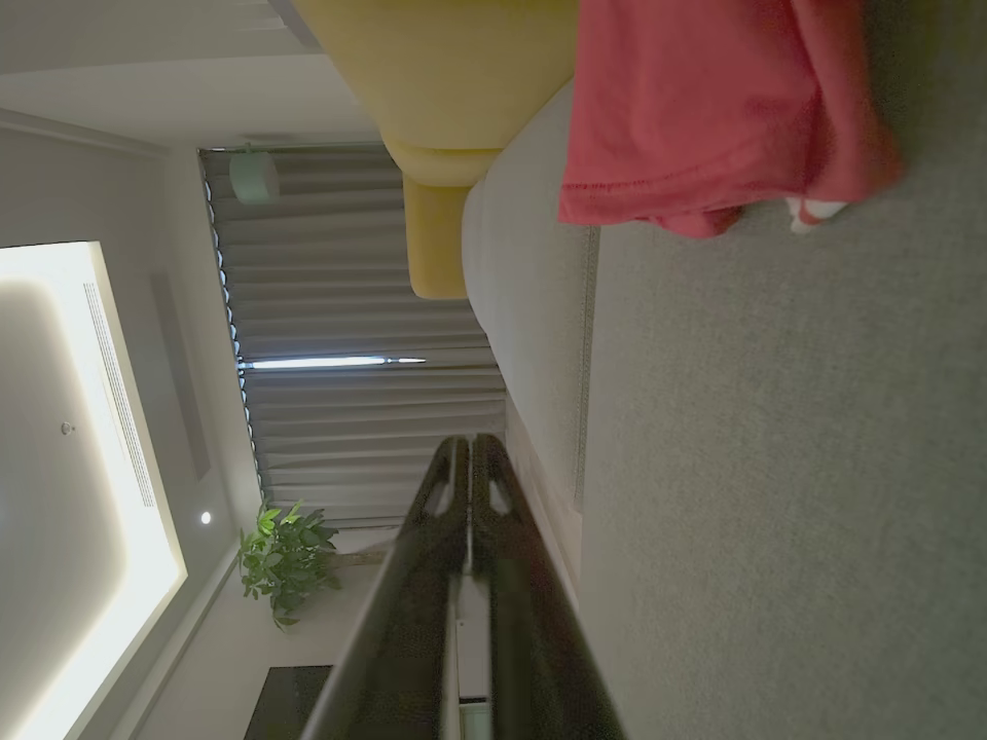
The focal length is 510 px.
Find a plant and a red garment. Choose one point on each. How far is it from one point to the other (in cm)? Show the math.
Plant: pixel (284, 556), depth: about 333.4 cm
Red garment: pixel (723, 121), depth: about 14.2 cm
Gap across the image: about 164.8 cm
Depth gap = 333.4 - 14.2 = 319.2 cm
Straight-line distance = sqrt(gap across the image^2 + depth gap^2) = sqrt(164.8^2 + 319.2^2) = 359.2 cm
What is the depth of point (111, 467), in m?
2.989
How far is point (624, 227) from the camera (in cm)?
30.6
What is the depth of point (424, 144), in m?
1.387
